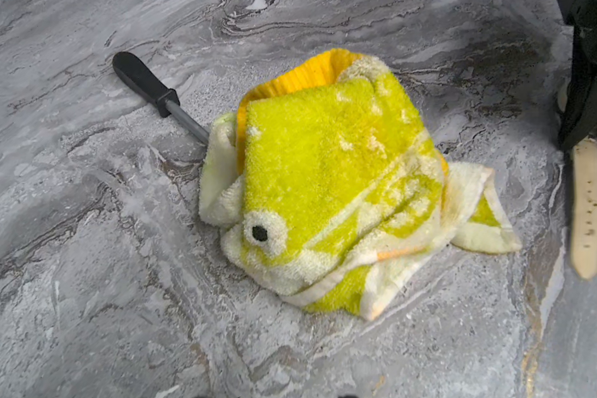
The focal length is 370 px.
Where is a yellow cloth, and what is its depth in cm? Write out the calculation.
Location: (334, 195)
Edge pixels: (288, 72), (394, 294)
Apparent span = √((394 - 288)² + (294 - 72)²) = 246 px
True span ≈ 12.7 cm
Depth = focal length × true span / apparent span = 370 × 12.7 / 246 = 19.1 cm
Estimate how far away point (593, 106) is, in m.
0.21
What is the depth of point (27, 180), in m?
0.27
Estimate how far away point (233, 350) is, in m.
0.20
